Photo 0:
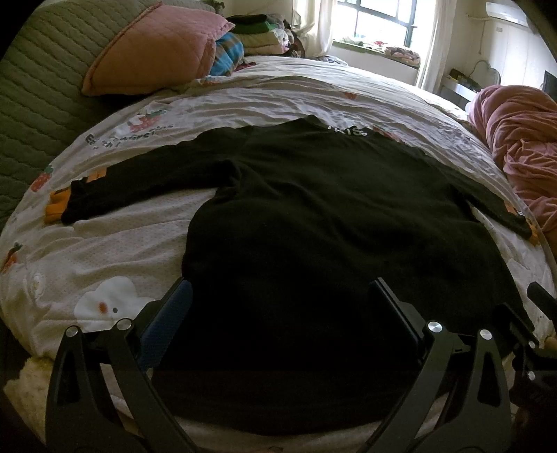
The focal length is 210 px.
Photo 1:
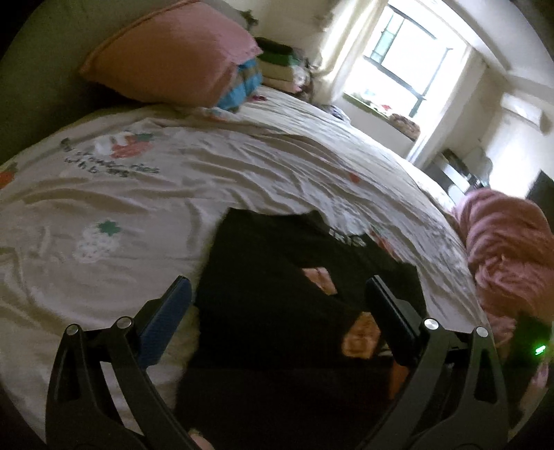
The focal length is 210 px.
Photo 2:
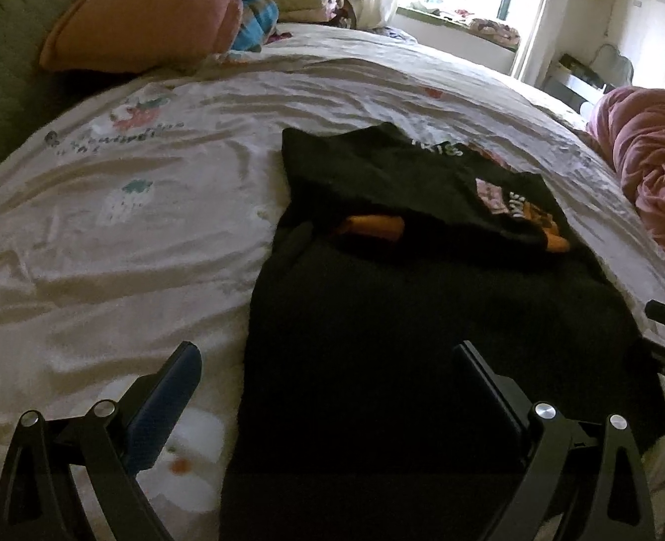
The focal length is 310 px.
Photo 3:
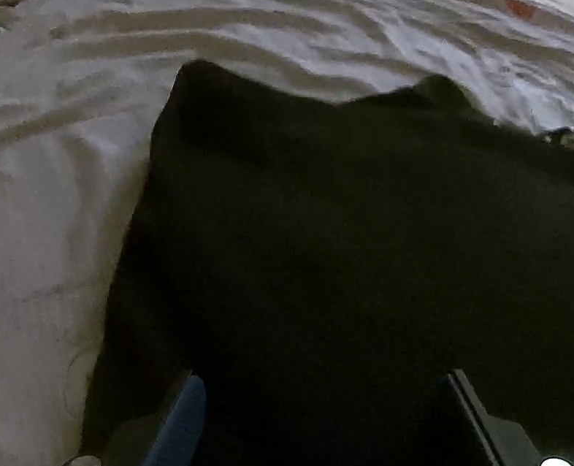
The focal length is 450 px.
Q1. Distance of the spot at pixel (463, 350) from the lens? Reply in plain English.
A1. The range from the camera to the spot at pixel (463, 350) is 0.133 meters.

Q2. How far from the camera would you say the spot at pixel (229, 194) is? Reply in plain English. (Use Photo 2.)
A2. The spot at pixel (229, 194) has a depth from the camera of 0.277 meters.

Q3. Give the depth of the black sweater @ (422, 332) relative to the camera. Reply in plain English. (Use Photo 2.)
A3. The black sweater @ (422, 332) lies at roughly 0.185 meters from the camera.

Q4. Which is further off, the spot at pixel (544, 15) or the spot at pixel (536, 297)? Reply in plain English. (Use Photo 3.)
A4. Of the spot at pixel (544, 15) and the spot at pixel (536, 297), the one with the larger depth is the spot at pixel (544, 15).

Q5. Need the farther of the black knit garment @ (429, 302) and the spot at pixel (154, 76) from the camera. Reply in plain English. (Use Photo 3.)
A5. Measured from the camera, the farther of the black knit garment @ (429, 302) and the spot at pixel (154, 76) is the spot at pixel (154, 76).

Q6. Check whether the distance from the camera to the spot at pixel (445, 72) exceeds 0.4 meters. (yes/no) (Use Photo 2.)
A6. yes

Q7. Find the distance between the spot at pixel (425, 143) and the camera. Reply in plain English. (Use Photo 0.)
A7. From where the picture was taken, the spot at pixel (425, 143) is about 0.423 meters away.

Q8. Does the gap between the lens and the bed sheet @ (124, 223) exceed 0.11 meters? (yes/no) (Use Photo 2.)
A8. yes

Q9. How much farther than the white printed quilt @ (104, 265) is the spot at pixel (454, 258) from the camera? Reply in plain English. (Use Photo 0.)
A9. Compared with the white printed quilt @ (104, 265), the spot at pixel (454, 258) is farther from the lens by 0.029 meters.

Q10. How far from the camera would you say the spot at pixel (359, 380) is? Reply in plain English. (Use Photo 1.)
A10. Along the camera's viewing axis, the spot at pixel (359, 380) is 0.181 meters out.

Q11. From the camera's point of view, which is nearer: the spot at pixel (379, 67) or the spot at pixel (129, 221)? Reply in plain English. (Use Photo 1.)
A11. Checking the spot at pixel (379, 67) against the spot at pixel (129, 221), the one with less depth is the spot at pixel (129, 221).

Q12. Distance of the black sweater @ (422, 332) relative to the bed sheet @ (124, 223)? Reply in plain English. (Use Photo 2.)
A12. The straight-line distance between the bed sheet @ (124, 223) and the black sweater @ (422, 332) is 0.261 meters.

